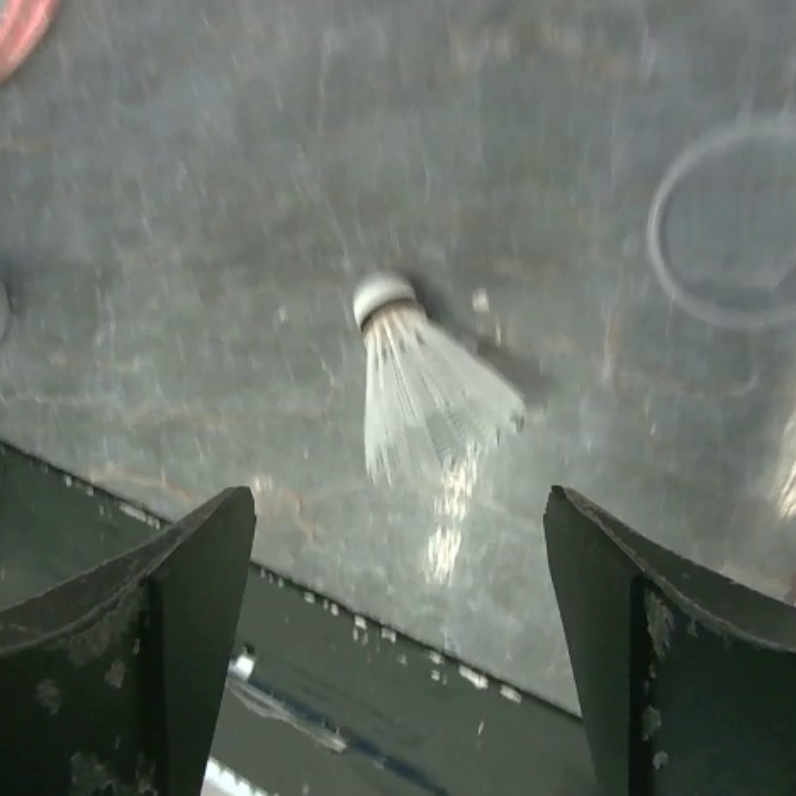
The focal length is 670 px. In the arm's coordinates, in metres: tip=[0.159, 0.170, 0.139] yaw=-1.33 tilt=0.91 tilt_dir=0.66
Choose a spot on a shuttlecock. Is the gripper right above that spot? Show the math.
Shuttlecock: at (438, 406)
Where the gripper would land: (551, 443)
Error right in the picture ≈ -0.032 m
Error up in the picture ≈ 0.016 m
Picture right, in the arm's axes = (cos(yaw), sin(yaw)) = (cos(-1.33), sin(-1.33)) = (0.238, -0.971)
Picture up, in the arm's axes = (-sin(yaw), cos(yaw)) = (0.971, 0.238)
Move = error right · picture right + error up · picture up = -0.032 · (0.238, -0.971) + 0.016 · (0.971, 0.238) = (0.008, 0.035) m
Target = tip + move = (0.159, 0.170) + (0.008, 0.035) = (0.167, 0.205) m
Distance to move = √(0.008² + 0.035²) = 0.036 m
Lined up (within 0.02 m)? 0.036 ≥ 0.02, so no
